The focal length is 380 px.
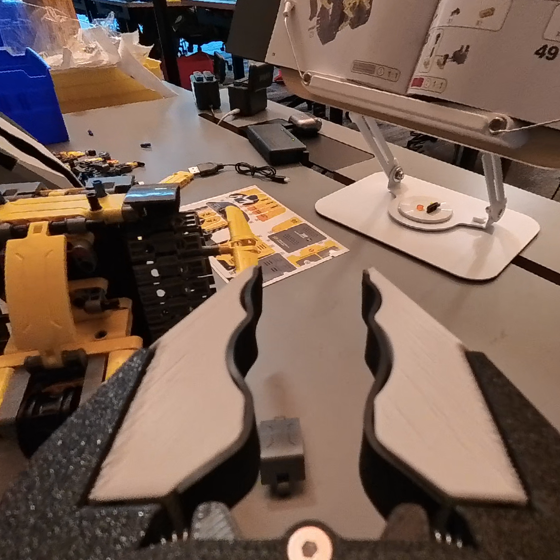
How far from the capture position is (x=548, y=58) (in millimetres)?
231

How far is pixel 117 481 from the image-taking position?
0.065m

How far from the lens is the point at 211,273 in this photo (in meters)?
0.237

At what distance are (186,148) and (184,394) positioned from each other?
2.043 feet

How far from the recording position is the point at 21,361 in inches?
7.64

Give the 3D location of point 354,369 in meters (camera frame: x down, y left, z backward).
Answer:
(0.066, -0.056, -0.269)

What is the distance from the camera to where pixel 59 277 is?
0.186 metres

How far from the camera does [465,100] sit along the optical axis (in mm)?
264

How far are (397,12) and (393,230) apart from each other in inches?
7.56

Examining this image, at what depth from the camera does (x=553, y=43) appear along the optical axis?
8.96 inches

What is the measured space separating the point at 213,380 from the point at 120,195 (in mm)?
172

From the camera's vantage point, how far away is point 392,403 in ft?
0.247

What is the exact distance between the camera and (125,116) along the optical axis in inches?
31.32

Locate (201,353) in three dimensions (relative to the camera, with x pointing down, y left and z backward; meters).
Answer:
(0.018, 0.018, -0.094)

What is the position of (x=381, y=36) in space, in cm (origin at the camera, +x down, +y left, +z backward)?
(-19.6, -8.5, -31.8)
